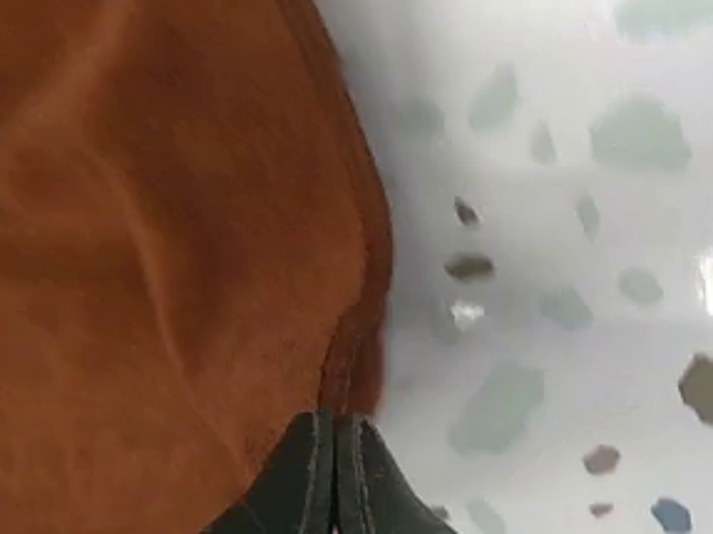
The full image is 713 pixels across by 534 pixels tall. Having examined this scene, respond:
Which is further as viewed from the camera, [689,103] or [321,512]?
[689,103]

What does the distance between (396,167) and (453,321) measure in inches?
1.46

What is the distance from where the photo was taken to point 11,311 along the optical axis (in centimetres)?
24.3

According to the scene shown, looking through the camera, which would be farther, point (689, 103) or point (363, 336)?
point (363, 336)

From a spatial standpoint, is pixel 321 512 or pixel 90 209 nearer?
pixel 321 512

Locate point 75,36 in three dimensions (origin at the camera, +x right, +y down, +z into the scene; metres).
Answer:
(-0.063, -0.051, 0.220)

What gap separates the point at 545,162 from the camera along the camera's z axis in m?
0.208

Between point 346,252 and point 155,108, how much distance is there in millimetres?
52

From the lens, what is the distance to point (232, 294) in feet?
0.729

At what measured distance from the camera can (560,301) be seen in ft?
0.705

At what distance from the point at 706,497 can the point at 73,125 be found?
0.164 meters

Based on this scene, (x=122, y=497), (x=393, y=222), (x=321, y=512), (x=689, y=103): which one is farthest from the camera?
(x=122, y=497)

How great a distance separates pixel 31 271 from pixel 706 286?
157 millimetres

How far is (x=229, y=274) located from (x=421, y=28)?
68 millimetres

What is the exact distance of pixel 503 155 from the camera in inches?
8.27

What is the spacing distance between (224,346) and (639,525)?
10.4 centimetres

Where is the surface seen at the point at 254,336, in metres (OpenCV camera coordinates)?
(-0.023, 0.016, 0.223)

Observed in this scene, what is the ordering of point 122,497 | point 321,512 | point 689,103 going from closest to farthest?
point 321,512, point 689,103, point 122,497

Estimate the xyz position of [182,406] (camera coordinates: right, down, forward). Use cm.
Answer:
(-4.2, 3.4, 23.7)

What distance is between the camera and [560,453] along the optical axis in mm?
224

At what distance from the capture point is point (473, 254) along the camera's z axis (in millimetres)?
217

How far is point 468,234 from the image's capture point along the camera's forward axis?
216 mm

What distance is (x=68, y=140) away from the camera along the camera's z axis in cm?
21.8
